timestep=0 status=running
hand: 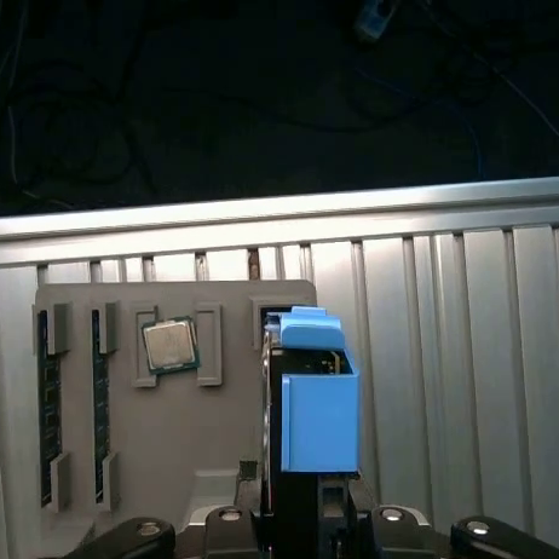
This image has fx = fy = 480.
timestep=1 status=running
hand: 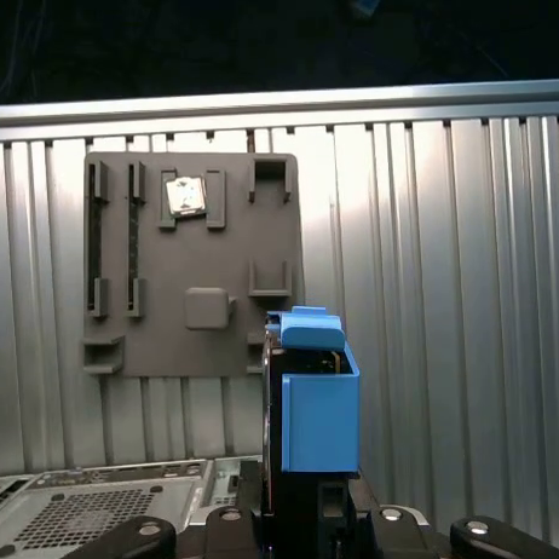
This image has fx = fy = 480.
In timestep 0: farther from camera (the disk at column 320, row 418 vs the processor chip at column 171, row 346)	The processor chip.
